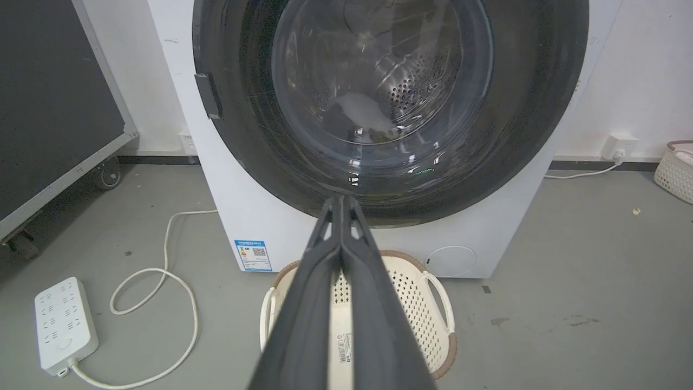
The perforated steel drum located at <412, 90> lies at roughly 414 millimetres from the camera.
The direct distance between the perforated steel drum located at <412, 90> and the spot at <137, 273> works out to 816 millimetres.
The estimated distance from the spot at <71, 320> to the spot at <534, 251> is 1167 millimetres.
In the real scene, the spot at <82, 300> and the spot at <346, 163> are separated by 720 millimetres, point to point.
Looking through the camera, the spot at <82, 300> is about 602 millimetres away.
